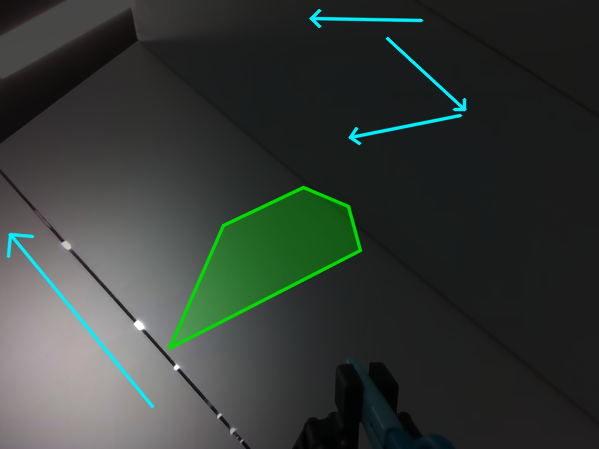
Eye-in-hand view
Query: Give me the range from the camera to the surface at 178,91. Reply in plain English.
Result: Depth: 1037 millimeters.
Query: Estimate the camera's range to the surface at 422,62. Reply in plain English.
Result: Its depth is about 600 millimeters.
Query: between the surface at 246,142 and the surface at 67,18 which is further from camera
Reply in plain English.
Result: The surface at 67,18 is the farther one.
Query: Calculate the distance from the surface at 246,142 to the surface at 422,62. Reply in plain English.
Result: Around 446 millimeters.
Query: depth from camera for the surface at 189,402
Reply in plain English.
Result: Close to 794 millimeters.
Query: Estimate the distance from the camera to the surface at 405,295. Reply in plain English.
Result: 854 millimeters or so.
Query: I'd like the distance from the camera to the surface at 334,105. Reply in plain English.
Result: Depth: 756 millimeters.
